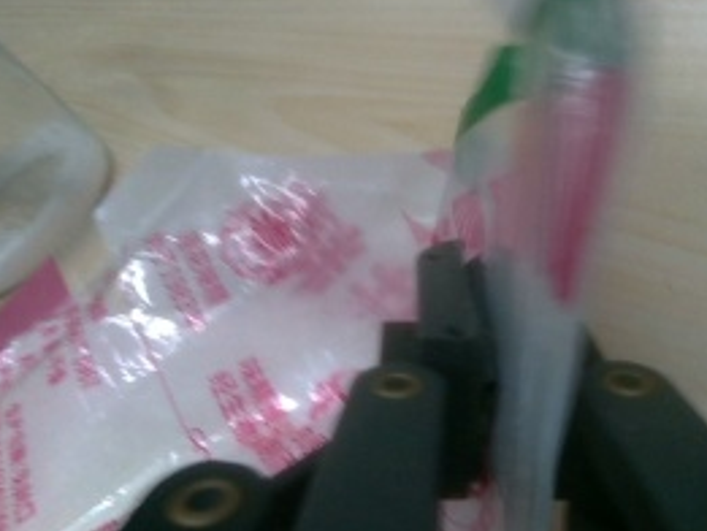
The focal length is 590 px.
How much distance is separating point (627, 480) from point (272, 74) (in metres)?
0.199

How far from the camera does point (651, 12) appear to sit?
16.2 cm

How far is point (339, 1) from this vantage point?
9.15 inches

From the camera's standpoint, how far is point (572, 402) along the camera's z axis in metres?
0.068

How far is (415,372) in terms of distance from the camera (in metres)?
0.072

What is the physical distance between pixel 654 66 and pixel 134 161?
178 millimetres

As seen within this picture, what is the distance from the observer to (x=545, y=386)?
0.071 m

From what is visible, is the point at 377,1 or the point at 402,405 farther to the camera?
the point at 377,1

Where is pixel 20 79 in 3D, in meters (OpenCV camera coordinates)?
(-0.104, -0.059, 0.196)

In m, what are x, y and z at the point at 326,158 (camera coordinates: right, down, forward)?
(-0.008, -0.032, 0.179)

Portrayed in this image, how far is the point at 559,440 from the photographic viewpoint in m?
0.070

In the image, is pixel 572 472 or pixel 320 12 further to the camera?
pixel 320 12

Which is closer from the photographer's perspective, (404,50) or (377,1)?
(404,50)

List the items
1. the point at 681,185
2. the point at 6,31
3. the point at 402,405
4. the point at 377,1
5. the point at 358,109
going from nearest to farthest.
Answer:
the point at 402,405 < the point at 681,185 < the point at 358,109 < the point at 377,1 < the point at 6,31

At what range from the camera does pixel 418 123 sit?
175 millimetres

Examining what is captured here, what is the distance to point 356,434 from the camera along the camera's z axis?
6.1cm

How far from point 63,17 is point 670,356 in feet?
1.138

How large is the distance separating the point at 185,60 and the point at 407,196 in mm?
146

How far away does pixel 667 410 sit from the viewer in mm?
61

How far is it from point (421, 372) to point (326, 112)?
140 mm

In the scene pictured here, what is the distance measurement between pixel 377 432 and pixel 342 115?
14.6 cm

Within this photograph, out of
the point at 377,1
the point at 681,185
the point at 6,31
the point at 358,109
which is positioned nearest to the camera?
the point at 681,185

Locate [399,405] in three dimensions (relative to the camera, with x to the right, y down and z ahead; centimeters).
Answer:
(0.5, 1.6, 6.6)
